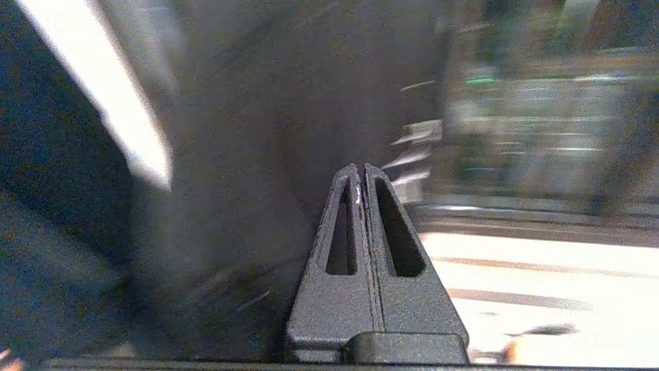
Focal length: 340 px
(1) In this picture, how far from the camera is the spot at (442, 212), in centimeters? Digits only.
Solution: 126.5
